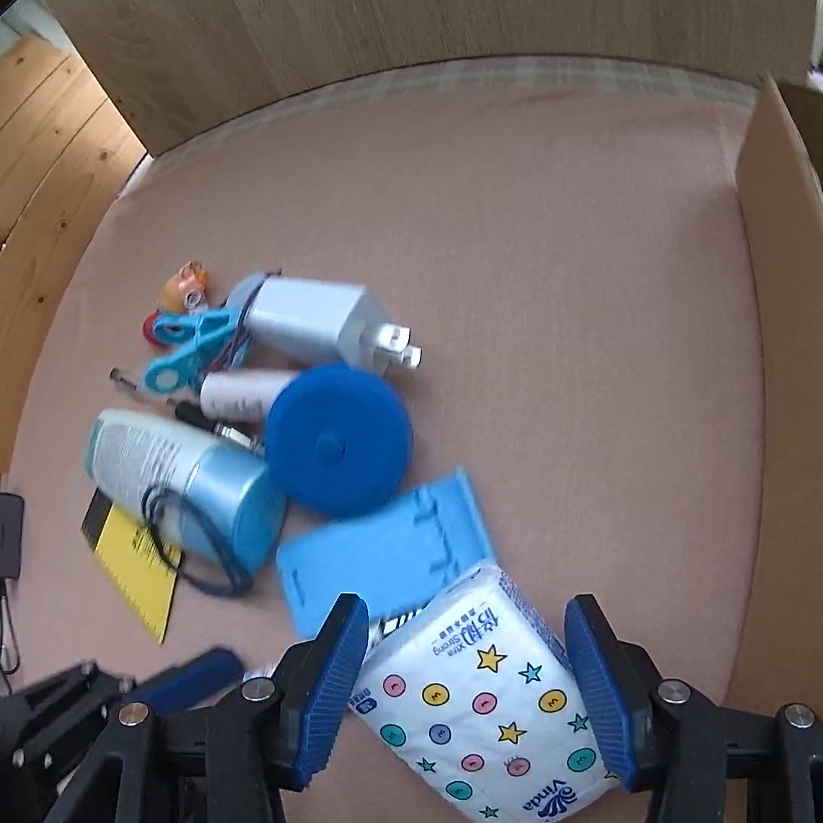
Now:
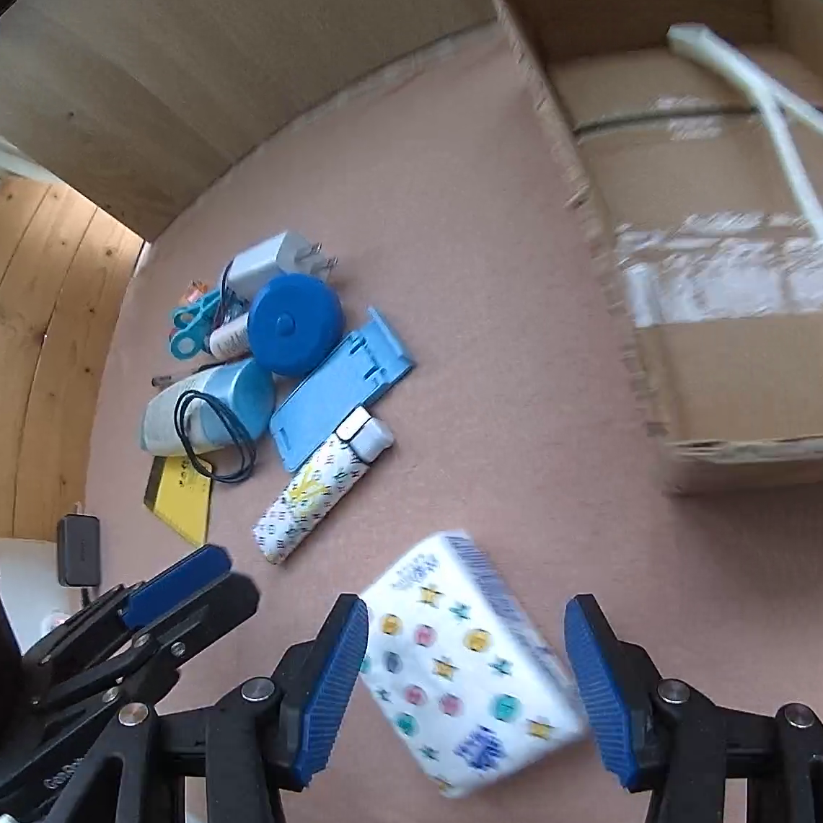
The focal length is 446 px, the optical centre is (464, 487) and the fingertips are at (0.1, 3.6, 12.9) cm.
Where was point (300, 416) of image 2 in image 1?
[325, 570]
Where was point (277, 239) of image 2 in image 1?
[344, 296]
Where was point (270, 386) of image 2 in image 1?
[282, 498]
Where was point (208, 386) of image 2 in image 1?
[197, 490]
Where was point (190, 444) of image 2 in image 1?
[158, 533]
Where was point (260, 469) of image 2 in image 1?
[256, 597]
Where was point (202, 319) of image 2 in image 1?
[197, 352]
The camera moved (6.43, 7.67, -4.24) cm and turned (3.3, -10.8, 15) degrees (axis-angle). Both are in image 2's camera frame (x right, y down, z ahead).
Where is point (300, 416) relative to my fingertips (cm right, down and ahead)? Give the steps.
In image 1: (325, 570)
Lens distortion: small
Without the rotation = (325, 570) rotated by (-3.3, 10.8, -15) degrees = (439, 615)
Parallax in y = 615 - 416 = 199 px
Pixels from centre = 615 - 487 = 128 px
Depth = (focal length × move down - pixels from centre × move ahead) / parallax = (446 × 7.67 - 128 × (-4.24)) / 199 = (3420.82 - (-542.72)) / 199 = 3963.54 / 199 = 19.9 cm
Right of the camera ≈ -7.8 cm
Down from the camera ≈ -3.3 cm
Offset = (right, down, depth) - fingertips = (-7.8, -3.3, 19.9) - (0.1, 3.6, 12.9) = (-7.9, -6.9, 7.0) cm
Is that point where the fingertips would close? no
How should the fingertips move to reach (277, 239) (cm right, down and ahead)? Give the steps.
In image 1: (344, 296)
Lens distortion: too large to triangulate
Estimated depth ≈ 18.0 cm
Right of the camera ≈ -9.2 cm
Down from the camera ≈ -12.1 cm
Offset = (right, down, depth) - fingertips = (-9.2, -12.1, 18.0) - (0.1, 3.6, 12.9) = (-9.3, -15.7, 5.1) cm
Is that point where the fingertips would close? no
